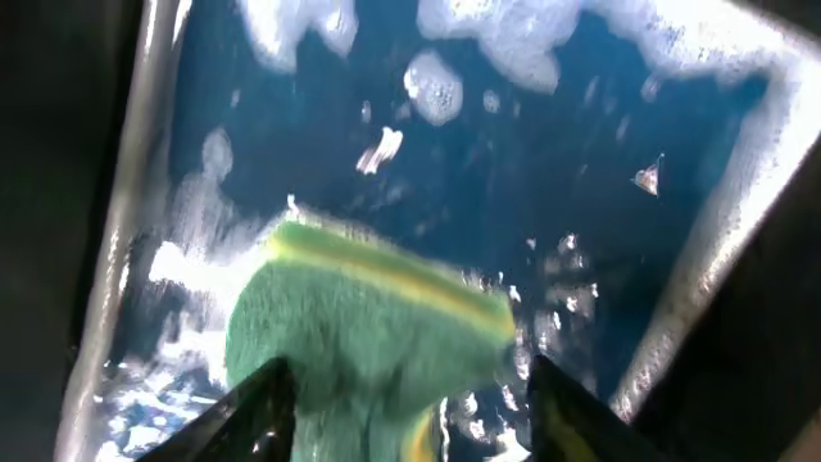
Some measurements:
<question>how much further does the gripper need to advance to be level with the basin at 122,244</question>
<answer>0.034 metres</answer>
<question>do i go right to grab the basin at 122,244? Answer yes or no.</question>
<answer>no</answer>
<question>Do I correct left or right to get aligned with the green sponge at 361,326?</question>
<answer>left</answer>
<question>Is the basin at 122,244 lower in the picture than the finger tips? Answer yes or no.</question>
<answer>no</answer>
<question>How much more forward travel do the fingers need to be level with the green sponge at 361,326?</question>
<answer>0.009 metres</answer>
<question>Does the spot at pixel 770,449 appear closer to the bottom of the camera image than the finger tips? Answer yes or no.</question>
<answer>yes</answer>
